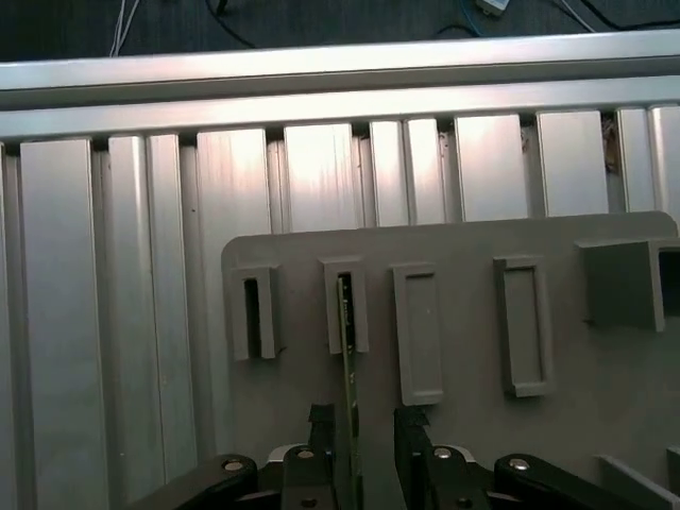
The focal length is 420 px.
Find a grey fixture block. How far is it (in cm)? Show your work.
Location: (631, 275)
Edge pixels: (630, 241), (633, 326)
Size in the image = sqrt((633 - 630)^2 + (326 - 241)^2) = 85 px
Real size: about 3.3 cm
Distance = focal length * real size / size in the image = 420 * 3.3 / 85 = 16.3 cm
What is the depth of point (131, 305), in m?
0.190
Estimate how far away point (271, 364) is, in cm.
18.3
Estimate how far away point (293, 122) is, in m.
0.195
